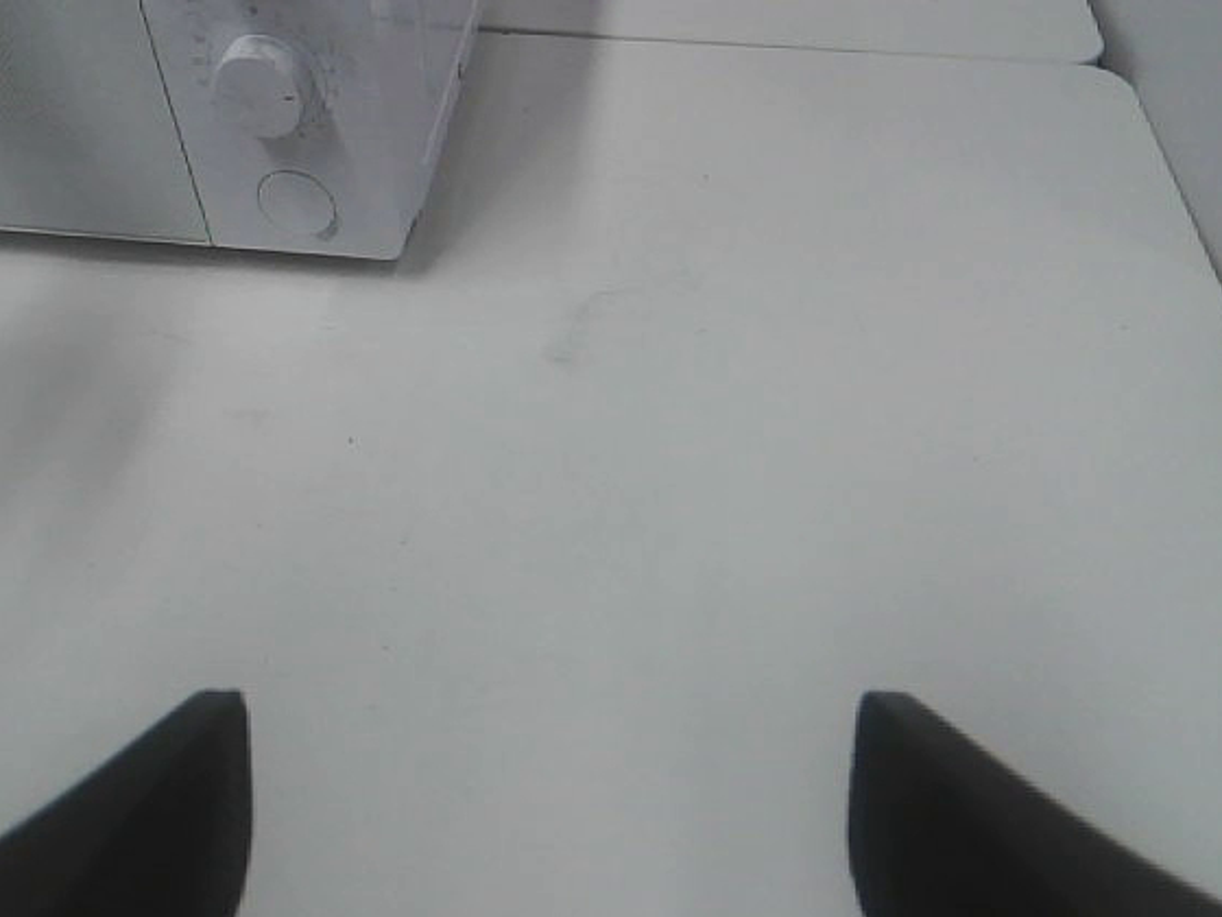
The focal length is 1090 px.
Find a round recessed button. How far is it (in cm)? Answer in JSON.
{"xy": [295, 201], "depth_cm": 49.9}
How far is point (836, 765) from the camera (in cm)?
36.9
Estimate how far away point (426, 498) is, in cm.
44.5
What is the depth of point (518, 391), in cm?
48.5
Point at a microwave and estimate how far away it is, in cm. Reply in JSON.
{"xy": [276, 125], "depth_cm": 44.9}
